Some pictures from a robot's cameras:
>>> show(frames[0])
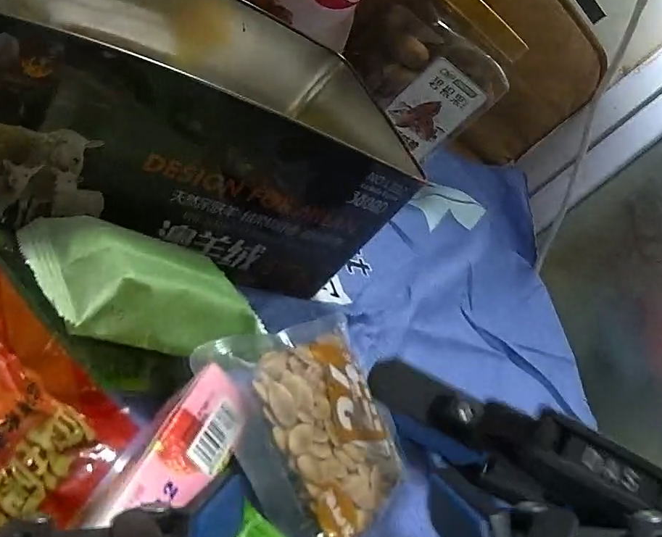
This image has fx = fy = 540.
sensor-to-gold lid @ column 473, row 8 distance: 350mm.
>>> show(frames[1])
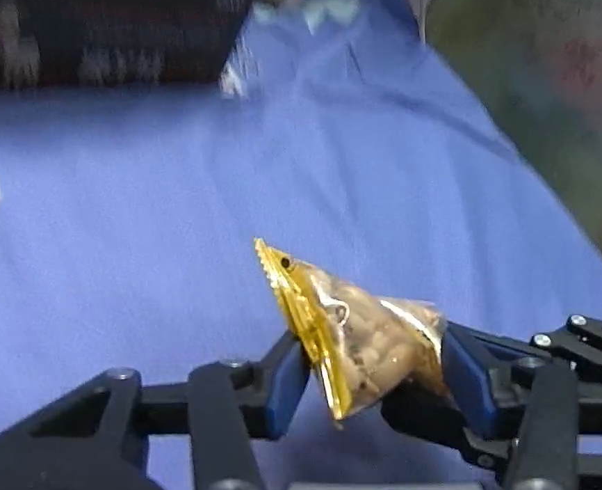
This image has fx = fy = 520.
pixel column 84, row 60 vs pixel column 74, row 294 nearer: Pixel column 74, row 294.
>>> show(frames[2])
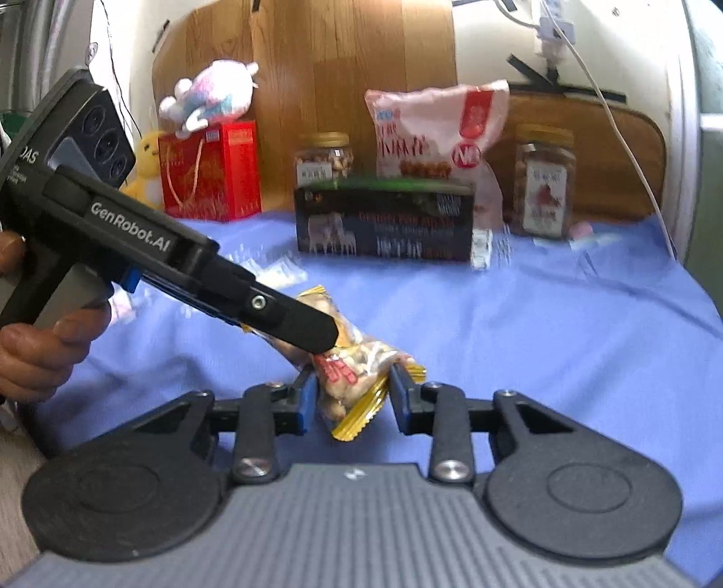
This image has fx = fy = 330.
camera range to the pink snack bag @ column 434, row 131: 466mm.
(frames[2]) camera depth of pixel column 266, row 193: 699mm.
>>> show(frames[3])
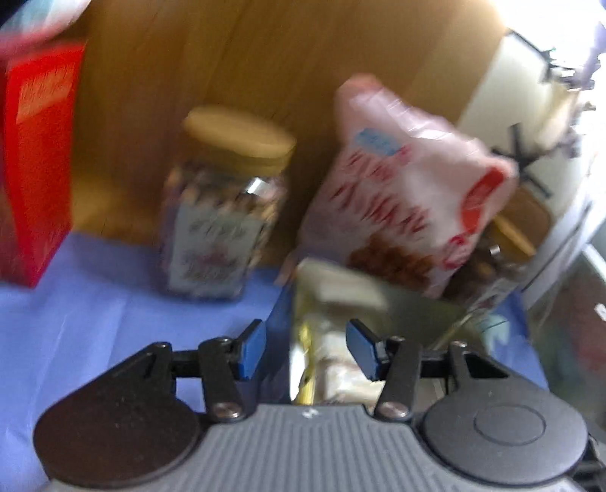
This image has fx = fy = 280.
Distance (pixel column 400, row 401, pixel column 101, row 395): 79mm.
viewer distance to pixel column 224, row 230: 207mm.
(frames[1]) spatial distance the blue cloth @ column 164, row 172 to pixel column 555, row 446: 215mm.
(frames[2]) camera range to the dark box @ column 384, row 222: 355mm.
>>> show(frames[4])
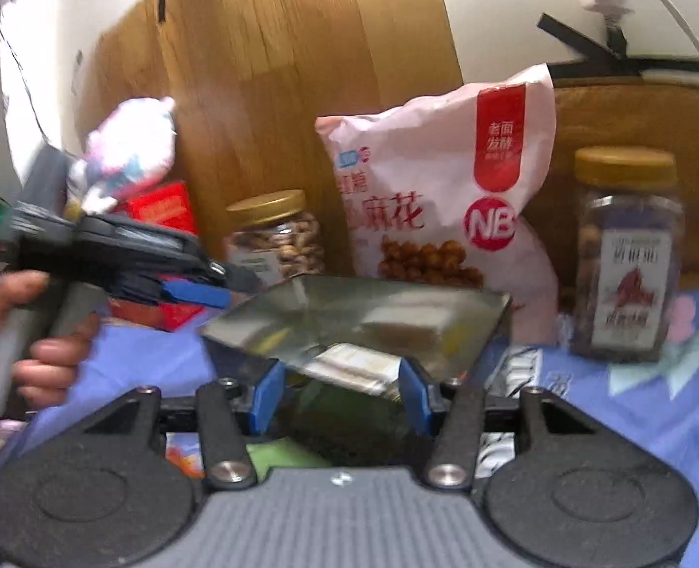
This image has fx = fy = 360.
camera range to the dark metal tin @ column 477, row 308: 230mm.
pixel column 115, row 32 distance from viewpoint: 456mm.
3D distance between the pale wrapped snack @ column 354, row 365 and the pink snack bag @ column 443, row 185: 181mm.
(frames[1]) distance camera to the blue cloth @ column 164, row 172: 243mm.
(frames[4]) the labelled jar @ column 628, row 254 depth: 214mm.
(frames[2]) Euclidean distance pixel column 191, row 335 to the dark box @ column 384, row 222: 224mm.
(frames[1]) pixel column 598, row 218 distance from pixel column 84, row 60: 541mm.
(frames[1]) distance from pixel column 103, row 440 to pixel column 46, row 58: 219mm.
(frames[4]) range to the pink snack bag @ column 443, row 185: 298mm.
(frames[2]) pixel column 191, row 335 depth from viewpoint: 249mm.
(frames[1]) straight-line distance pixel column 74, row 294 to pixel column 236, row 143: 134mm.
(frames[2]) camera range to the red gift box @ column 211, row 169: 574mm.
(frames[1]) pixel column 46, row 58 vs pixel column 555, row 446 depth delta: 161mm.
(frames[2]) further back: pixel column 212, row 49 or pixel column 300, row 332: Pixel column 212, row 49.
